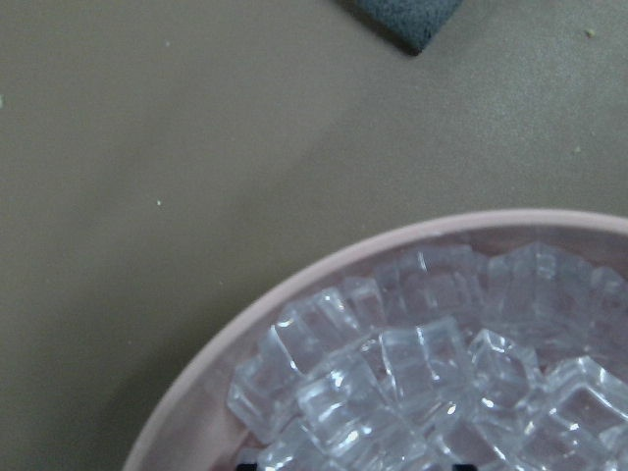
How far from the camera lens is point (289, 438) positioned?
159mm

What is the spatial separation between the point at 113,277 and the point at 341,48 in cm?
14.2

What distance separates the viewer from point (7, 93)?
200 millimetres

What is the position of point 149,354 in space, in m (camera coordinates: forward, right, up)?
(0.202, -0.074, -0.054)

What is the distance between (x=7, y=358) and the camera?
0.204m

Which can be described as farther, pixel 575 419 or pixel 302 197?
pixel 302 197

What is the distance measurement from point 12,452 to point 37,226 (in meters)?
0.105

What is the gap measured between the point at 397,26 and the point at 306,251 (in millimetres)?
102

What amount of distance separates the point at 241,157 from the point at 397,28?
8.5cm

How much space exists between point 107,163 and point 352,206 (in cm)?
11.0

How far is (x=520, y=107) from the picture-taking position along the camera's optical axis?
19.5cm

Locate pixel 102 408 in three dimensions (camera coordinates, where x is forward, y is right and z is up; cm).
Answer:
(20.4, -9.6, -7.9)

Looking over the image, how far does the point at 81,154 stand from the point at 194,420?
0.406 feet

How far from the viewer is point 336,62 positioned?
0.643 feet

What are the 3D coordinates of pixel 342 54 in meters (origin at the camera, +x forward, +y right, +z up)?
(0.196, 0.012, 0.078)

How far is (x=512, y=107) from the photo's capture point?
19.5 centimetres

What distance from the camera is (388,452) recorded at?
0.156 metres

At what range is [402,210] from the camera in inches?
7.78

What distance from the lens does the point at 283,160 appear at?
0.198 meters

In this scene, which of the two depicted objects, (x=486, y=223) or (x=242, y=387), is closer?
(x=242, y=387)

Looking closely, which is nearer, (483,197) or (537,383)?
(537,383)
